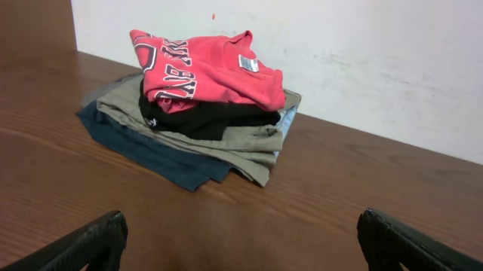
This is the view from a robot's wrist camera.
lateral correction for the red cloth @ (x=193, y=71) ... left 0.072 metres
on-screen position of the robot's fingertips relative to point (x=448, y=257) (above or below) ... above
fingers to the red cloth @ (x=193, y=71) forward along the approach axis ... 0.290 metres
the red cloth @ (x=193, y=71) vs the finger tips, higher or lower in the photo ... higher
